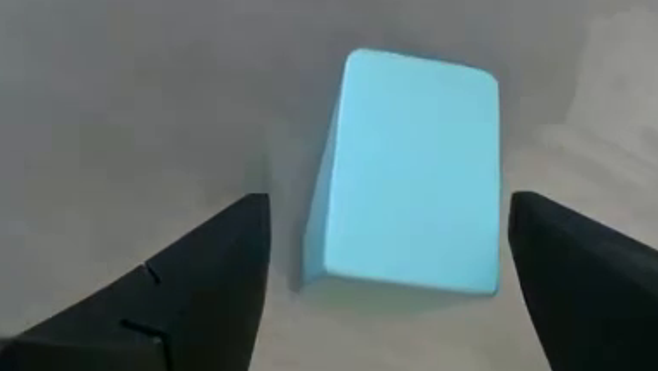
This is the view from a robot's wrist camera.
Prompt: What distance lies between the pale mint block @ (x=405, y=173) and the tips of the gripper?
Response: 0.020 meters

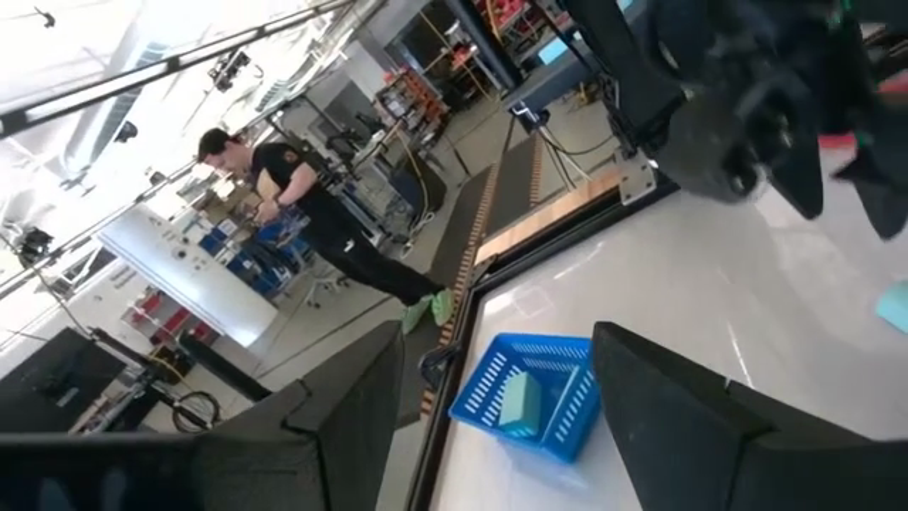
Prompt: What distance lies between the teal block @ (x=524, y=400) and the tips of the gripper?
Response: 0.394 meters

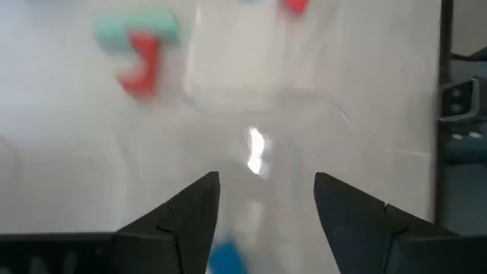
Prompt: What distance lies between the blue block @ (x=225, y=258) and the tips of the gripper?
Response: 0.173 meters

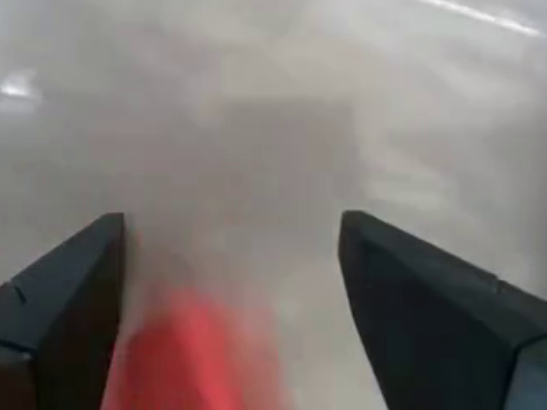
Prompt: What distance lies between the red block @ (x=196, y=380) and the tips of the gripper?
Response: 0.040 meters

